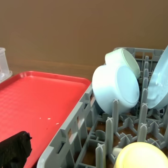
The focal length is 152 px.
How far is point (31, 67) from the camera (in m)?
0.66
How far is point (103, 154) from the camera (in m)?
0.20
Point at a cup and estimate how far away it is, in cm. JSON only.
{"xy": [145, 156], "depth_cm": 16.0}
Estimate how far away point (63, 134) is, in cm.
21.2
